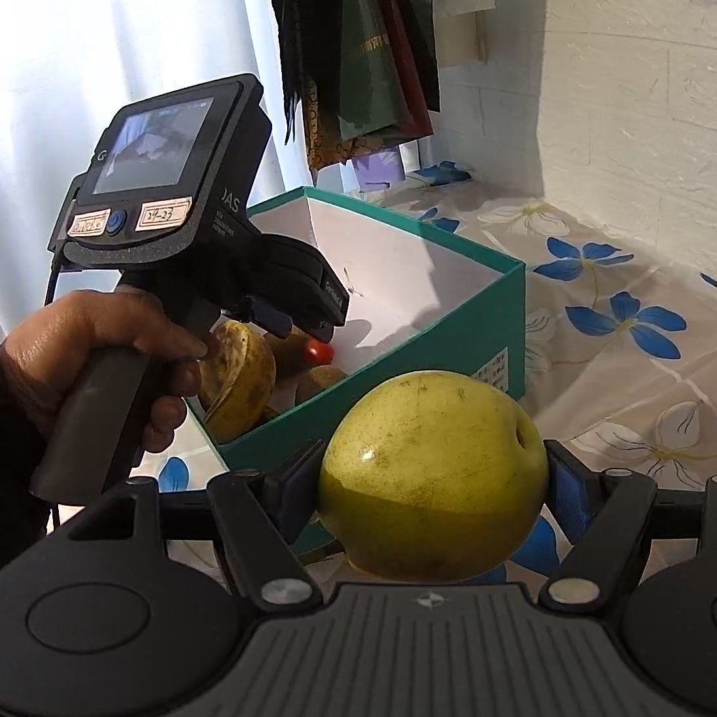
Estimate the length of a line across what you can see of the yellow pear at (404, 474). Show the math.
Real size ≈ 5.5 cm
Endpoints: (320, 470), (549, 482)
Size in pixels = sqrt((549 - 320)^2 + (482 - 470)^2) = 229 px
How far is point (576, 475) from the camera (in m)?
0.10
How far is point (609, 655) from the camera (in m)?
0.04
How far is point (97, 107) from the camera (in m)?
0.50
